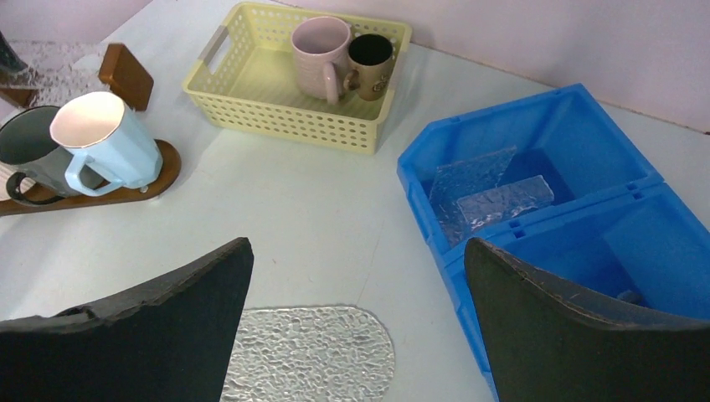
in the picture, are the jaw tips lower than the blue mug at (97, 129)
Yes.
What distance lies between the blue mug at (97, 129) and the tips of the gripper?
42.7 centimeters.
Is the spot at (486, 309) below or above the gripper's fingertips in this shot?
Below.
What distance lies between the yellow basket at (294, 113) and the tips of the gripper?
37.0 centimeters.
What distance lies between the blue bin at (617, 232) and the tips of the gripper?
42.0 centimeters.
